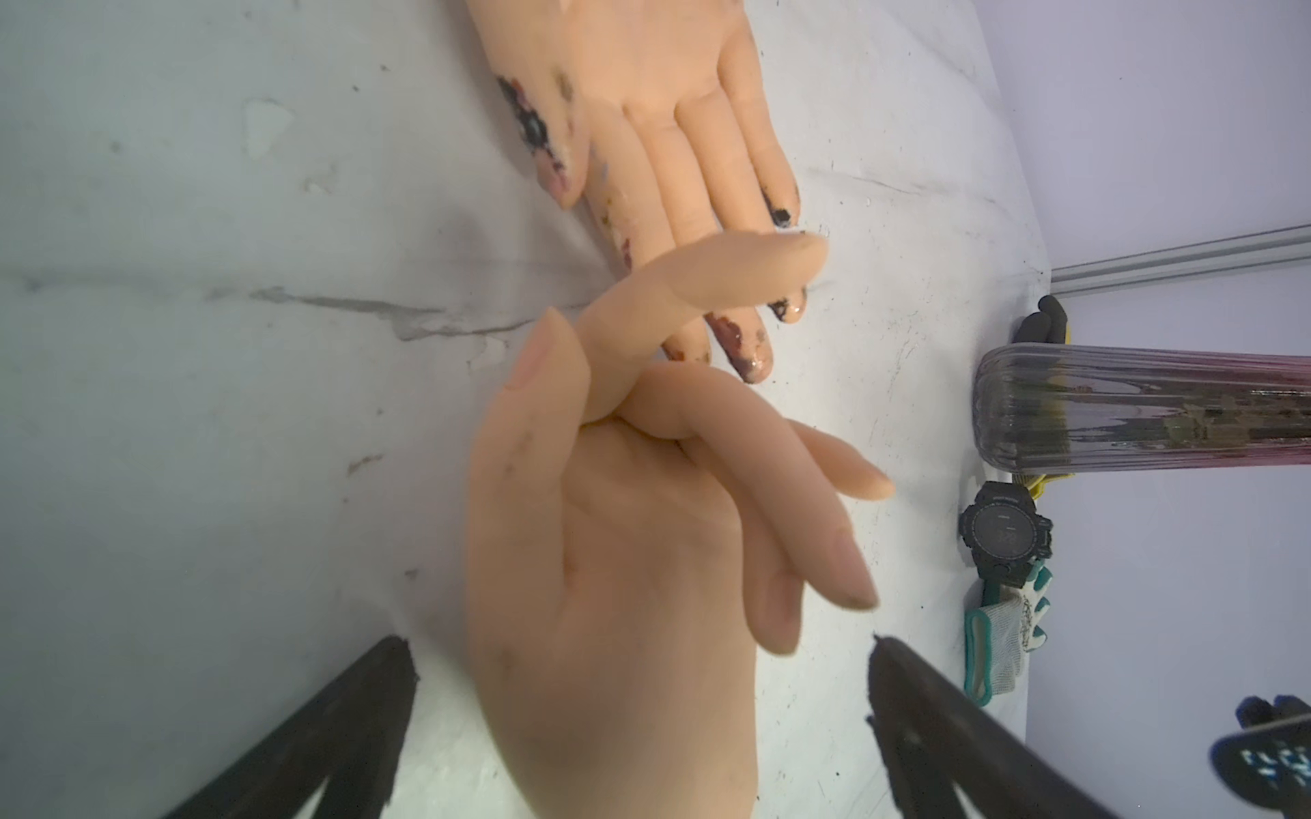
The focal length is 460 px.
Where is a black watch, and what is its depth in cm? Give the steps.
Pixel: (1004, 527)
Endpoints: (975, 563), (1033, 503)
Span in the image = √((1033 − 975)² + (563 − 503)²) = 83 px
True span ≈ 5.8 cm
Distance = focal length × true span / span in the image = 460 × 5.8 / 83 = 32.1 cm
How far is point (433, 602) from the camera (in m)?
0.103
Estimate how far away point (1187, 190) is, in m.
0.523
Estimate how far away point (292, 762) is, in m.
0.063
